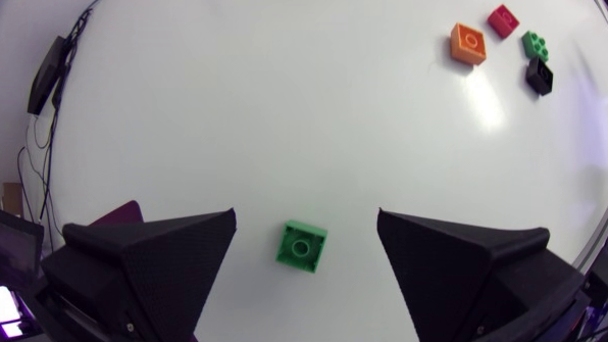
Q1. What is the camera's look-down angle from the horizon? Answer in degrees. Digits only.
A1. 81

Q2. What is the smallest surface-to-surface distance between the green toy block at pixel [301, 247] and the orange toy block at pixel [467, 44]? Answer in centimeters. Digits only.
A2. 19.1

